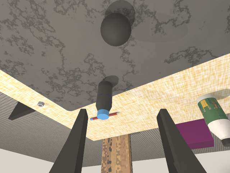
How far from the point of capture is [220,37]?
279mm

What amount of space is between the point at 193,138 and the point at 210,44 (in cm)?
221.7

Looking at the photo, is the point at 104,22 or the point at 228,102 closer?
the point at 104,22

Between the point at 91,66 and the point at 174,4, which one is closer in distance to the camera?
the point at 174,4

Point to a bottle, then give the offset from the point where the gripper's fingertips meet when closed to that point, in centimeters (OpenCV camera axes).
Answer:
(104, 99), offset (-3.5, 1.0, 21.4)

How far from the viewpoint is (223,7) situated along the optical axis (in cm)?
23.6

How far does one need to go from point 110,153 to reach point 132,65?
197.3 centimetres

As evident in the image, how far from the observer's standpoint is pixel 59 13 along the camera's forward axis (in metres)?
0.247

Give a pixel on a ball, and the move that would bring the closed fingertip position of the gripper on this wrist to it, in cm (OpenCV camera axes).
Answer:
(115, 29), offset (-0.6, -11.8, 9.3)

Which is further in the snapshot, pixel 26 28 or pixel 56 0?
pixel 26 28

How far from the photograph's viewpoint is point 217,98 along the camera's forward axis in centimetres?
44.1

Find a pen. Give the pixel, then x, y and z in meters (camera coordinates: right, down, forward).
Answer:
(110, 115), at (-0.019, 0.114, 0.517)

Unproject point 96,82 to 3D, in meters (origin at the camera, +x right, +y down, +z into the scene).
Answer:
(-0.056, -0.012, 0.386)

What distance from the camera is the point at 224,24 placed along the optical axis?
0.846 feet

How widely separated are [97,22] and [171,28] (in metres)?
0.151

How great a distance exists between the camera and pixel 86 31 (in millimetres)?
273

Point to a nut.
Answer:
(40, 104)

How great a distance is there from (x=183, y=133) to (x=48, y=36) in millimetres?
2426

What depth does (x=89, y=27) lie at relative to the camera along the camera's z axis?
0.875 feet

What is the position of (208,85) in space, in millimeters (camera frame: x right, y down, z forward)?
(280, -4, 391)

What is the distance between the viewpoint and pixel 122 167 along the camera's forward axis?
178.7 cm
